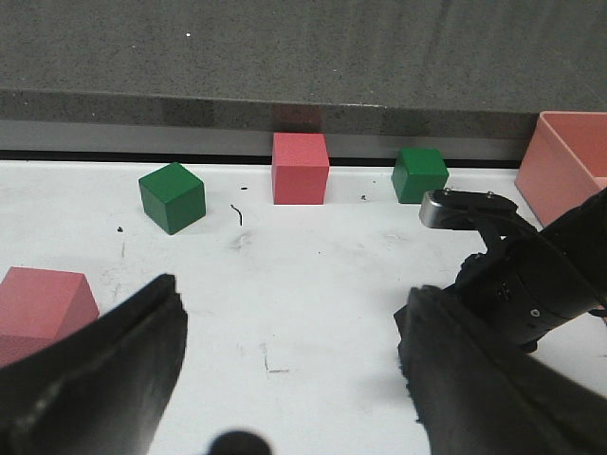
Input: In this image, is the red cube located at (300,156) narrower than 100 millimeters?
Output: yes
